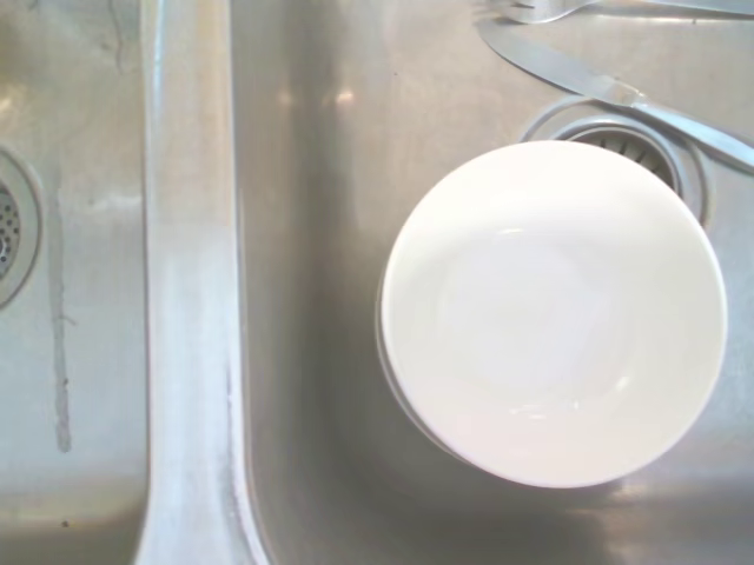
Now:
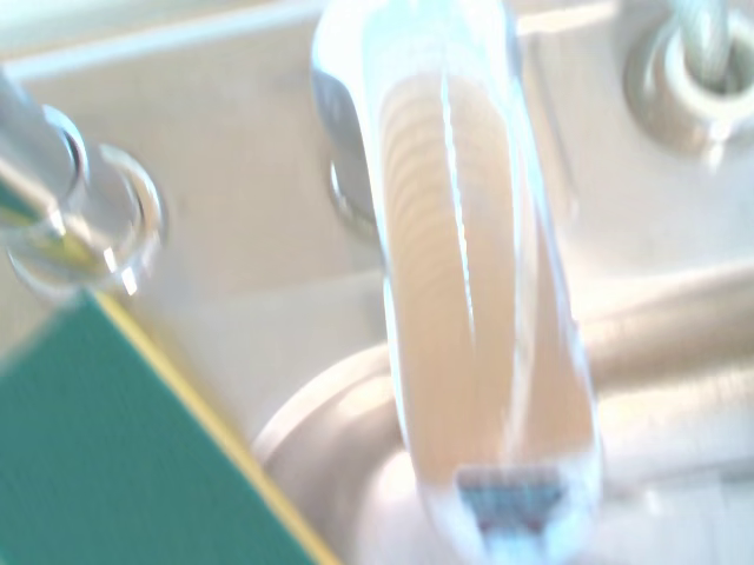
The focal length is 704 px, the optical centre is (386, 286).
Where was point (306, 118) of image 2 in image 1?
out of view
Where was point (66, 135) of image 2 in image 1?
out of view
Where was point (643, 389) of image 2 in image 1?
out of view
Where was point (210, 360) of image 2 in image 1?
out of view
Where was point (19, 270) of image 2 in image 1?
out of view
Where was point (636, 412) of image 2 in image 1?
out of view
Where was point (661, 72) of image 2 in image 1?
out of view
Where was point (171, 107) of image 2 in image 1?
out of view
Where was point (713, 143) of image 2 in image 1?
out of view
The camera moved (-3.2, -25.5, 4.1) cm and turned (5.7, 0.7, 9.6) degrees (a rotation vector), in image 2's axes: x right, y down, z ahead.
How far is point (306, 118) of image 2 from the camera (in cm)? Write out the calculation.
In image 1: out of view, so can't triangulate
Depth by eye: about 24.0 cm
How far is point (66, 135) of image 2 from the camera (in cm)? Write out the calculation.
In image 1: out of view, so can't triangulate
Depth by eye: about 18.8 cm
